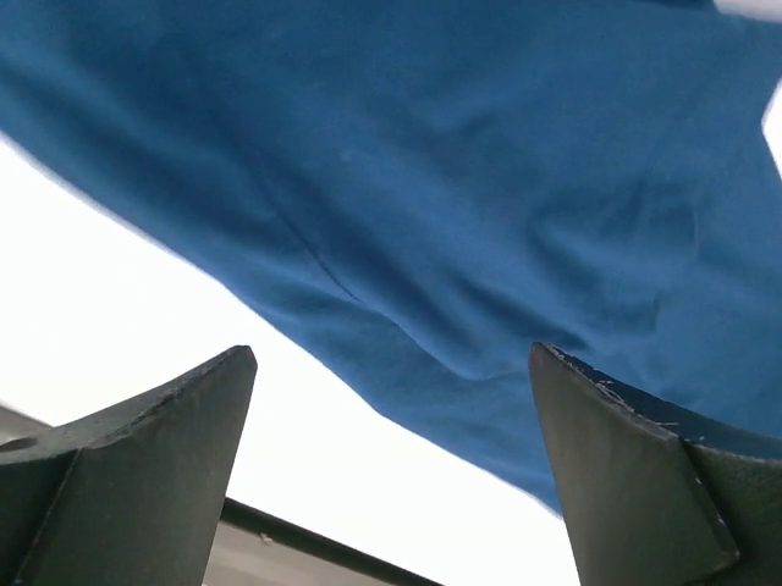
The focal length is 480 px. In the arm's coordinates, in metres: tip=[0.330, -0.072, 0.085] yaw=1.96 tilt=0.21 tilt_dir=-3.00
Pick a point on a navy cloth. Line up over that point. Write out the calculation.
Navy cloth: pixel (438, 186)
Spot straight below the gripper: (378, 233)
Offset right in the picture ≈ 0.025 m
Offset up in the picture ≈ 0.020 m
Picture right, in the arm's axes = (cos(yaw), sin(yaw)) = (cos(1.96), sin(1.96)) = (-0.379, 0.925)
Picture up, in the arm's axes = (-sin(yaw), cos(yaw)) = (-0.925, -0.379)
Move = offset right × picture right + offset up × picture up = 0.025 × (-0.379, 0.925) + 0.020 × (-0.925, -0.379) = (-0.028, 0.016) m
New position = tip + move = (0.330, -0.072) + (-0.028, 0.016) = (0.302, -0.056) m
Distance to move = √((-0.028)² + 0.016²) = 0.032 m
Lined up already (within 0.02 m)? 0.032 ≥ 0.02, so no
